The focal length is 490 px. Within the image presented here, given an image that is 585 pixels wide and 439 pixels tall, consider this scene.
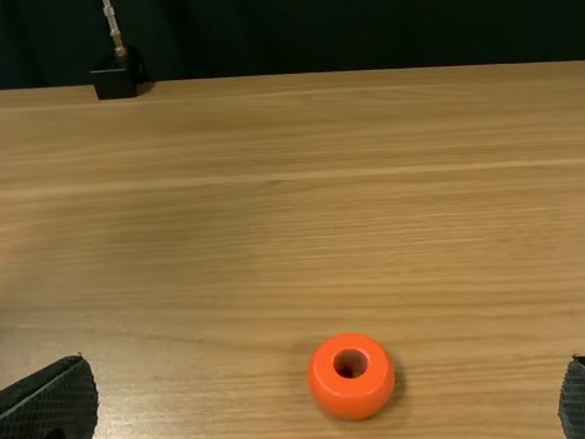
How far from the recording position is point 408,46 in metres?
0.659

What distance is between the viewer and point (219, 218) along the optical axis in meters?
0.379

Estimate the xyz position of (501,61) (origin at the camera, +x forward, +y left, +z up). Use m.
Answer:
(0.655, -0.294, 0.222)

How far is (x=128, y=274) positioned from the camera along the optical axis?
13.32 inches

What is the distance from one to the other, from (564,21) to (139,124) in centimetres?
55.8

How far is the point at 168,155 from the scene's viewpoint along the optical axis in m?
0.464

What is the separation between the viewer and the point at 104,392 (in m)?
0.267

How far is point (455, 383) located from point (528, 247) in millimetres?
126

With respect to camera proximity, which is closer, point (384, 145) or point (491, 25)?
point (384, 145)

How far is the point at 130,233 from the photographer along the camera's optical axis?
37.4 centimetres

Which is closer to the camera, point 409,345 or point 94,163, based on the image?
point 409,345

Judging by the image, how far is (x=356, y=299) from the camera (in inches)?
11.87

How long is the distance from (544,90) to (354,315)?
0.386m

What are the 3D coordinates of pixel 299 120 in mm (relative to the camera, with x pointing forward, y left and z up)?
(499, -8, 102)

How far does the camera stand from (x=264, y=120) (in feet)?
1.656

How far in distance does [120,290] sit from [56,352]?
0.053 metres
